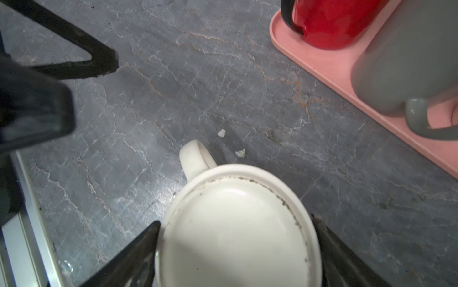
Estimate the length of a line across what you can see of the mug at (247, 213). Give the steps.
Physical span ~ 6.9 cm
Edge pixels: (166, 213), (307, 213)
Span in the image = 307 - 166 = 141 px
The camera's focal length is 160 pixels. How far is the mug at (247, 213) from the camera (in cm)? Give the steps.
Distance = focal length * physical span / span in the image = 160 * 6.9 / 141 = 7.8 cm
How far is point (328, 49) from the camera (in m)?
0.186
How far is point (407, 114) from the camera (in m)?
0.129
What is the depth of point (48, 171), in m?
0.191
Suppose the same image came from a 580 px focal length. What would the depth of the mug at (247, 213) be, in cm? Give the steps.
Distance = focal length * physical span / span in the image = 580 * 6.9 / 141 = 28.4 cm
